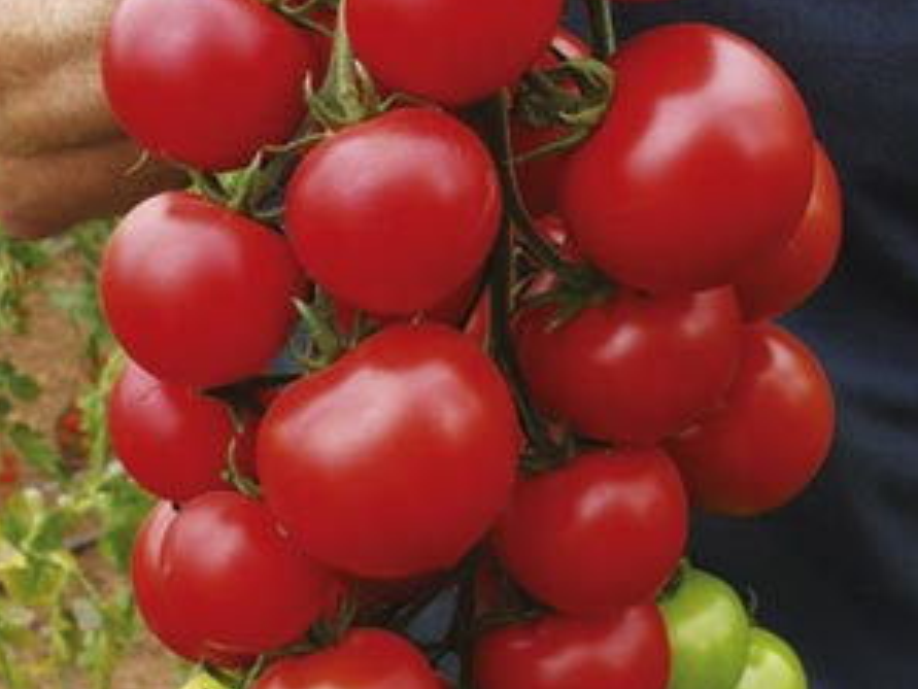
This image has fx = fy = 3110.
How far should the jaws open to grab the red tomato at (690,162)?
=> roughly 61 millimetres
Which is nearest the camera out of the green unripe tomato at (703,644) and the red tomato at (690,162)?
=> the red tomato
